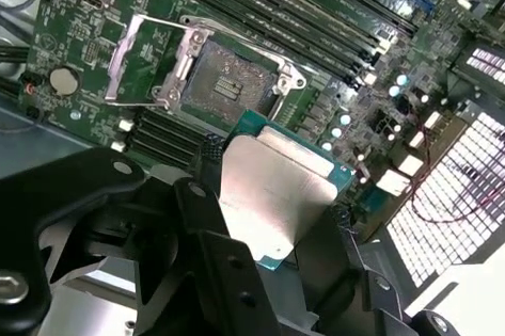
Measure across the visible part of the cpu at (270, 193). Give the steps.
True span ≈ 4.0 cm
Edge pixels: (221, 161), (313, 221)
Apparent span = √((313 - 221)² + (221 - 161)²) = 110 px
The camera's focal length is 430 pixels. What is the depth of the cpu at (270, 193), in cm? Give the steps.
Distance from the camera = focal length · true span / apparent span = 430 · 4.0 / 110 = 15.6 cm
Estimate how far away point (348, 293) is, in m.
0.121
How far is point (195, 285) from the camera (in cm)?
8.5
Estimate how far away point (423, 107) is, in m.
0.328
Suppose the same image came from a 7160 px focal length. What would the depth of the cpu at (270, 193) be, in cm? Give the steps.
Distance from the camera = focal length · true span / apparent span = 7160 · 4.0 / 110 = 260.4 cm
